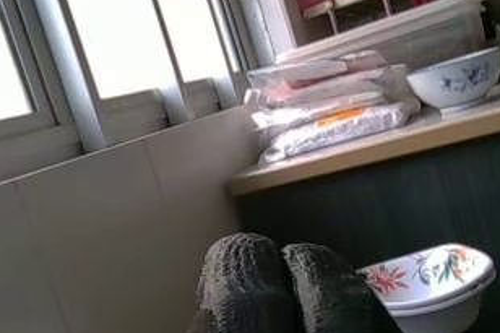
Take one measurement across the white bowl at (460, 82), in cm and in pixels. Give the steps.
Actual size ~ 9.5 cm
Opposite edges: (420, 95), (499, 71)
Size in the image = sqrt((499 - 420)**2 + (95 - 71)**2) = 83 px
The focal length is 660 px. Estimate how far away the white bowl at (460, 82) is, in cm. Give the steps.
Distance = focal length * actual size / size in the image = 660 * 9.5 / 83 = 75.5 cm
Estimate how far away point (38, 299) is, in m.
0.503
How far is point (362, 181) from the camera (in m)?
0.791
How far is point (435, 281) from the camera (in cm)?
63.0
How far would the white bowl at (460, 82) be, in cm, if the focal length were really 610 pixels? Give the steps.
Distance = focal length * actual size / size in the image = 610 * 9.5 / 83 = 69.8 cm
